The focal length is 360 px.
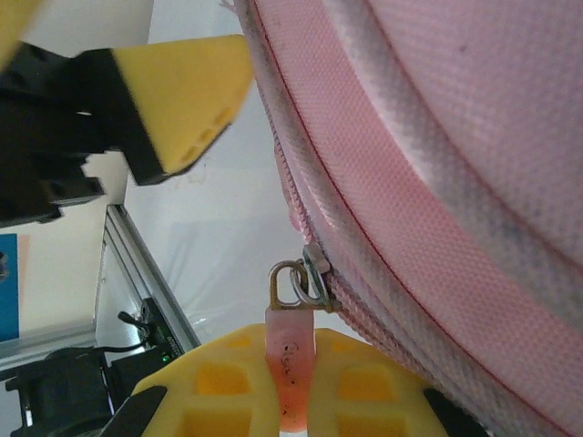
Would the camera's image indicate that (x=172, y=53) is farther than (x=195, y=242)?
No

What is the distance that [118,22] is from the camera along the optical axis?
467 mm

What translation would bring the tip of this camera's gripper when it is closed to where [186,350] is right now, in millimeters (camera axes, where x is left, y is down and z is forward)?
(115, 111, 298)

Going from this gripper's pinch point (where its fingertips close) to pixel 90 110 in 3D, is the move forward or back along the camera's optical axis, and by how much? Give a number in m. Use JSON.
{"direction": "forward", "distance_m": 0.065}

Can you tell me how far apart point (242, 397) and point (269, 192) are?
0.217m

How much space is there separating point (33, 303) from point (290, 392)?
2.396ft

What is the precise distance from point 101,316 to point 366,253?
2.393ft

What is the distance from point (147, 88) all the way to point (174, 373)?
12.8 centimetres

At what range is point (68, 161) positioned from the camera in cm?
15.1

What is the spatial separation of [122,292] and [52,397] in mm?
259

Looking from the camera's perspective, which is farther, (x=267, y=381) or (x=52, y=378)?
(x=52, y=378)

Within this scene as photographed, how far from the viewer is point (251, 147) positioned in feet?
0.934

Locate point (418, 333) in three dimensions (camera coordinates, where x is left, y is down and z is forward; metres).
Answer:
(-0.026, 0.023, 0.072)

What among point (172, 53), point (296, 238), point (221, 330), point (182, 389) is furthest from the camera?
point (221, 330)

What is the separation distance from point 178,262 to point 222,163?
0.144 m

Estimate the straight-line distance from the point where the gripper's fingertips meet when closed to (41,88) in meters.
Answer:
0.133

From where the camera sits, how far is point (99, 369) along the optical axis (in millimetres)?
369

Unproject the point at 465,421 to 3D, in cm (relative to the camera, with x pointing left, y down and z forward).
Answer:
(-2.7, 3.1, 5.4)

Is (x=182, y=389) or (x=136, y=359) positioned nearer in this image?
(x=182, y=389)

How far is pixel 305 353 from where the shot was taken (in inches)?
2.86

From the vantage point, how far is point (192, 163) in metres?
0.171

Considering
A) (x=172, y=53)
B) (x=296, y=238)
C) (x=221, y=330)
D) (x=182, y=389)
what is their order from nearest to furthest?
(x=182, y=389)
(x=172, y=53)
(x=296, y=238)
(x=221, y=330)

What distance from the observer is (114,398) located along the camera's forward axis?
364 mm

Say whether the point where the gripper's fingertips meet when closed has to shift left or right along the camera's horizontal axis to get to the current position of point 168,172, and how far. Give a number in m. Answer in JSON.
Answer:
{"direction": "left", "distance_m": 0.056}

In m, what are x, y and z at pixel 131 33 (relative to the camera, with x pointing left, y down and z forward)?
(0.214, -0.251, 0.481)

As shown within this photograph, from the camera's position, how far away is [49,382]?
0.330 m

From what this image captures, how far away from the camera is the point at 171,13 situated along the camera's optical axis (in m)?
0.384
